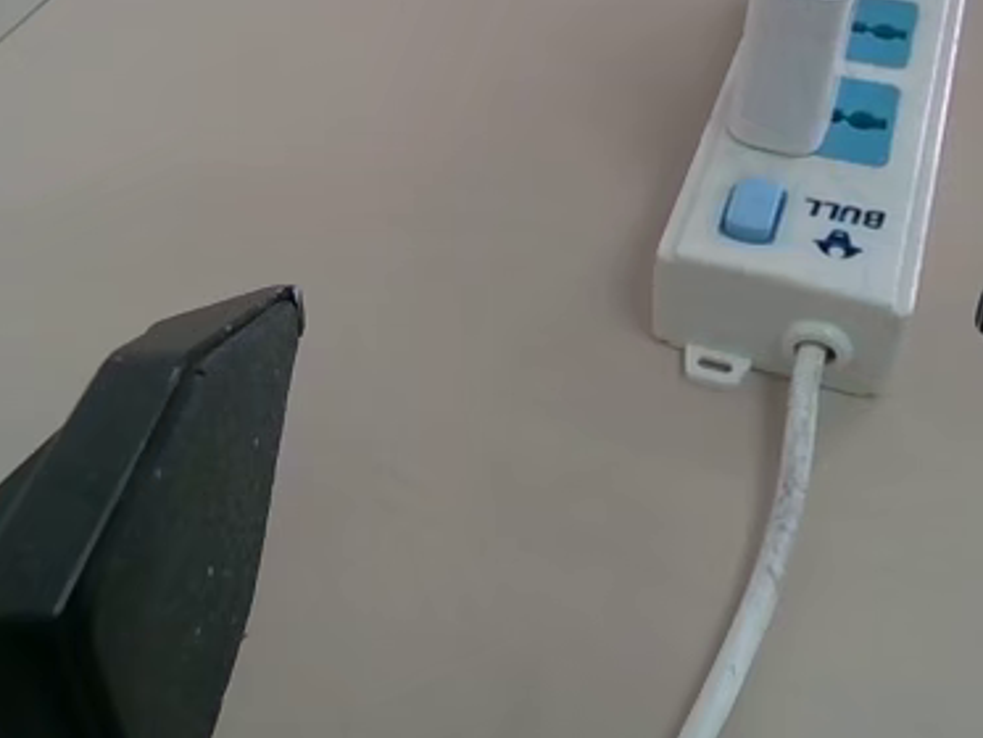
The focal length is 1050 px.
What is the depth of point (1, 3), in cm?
34.5
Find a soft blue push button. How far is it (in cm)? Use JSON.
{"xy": [755, 209], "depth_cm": 22.6}
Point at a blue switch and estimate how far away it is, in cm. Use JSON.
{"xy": [884, 19], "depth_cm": 27.1}
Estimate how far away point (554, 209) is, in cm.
28.0
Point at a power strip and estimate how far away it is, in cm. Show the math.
Pixel: (789, 249)
Endpoints: (708, 129), (937, 168)
Apparent size = sqrt((937 - 708)**2 + (168 - 129)**2) = 232 px
Real size ~ 5.3 cm
Distance = focal length * real size / apparent size = 1050 * 5.3 / 232 = 24.0 cm
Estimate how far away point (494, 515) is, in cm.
22.0
